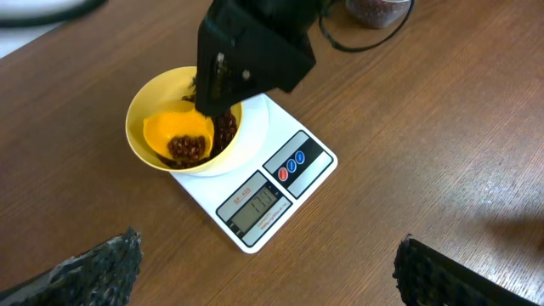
how far do the fingers have to go forward to get to the yellow bowl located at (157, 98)
[cm]

22.8 centimeters

Is the display sitting left or right of the fingertips?

left

How much reach is still needed along the approach axis to get level with the scoop, in cm?

17.7 centimeters

I need to center on the scoop. Shift left or right?

left

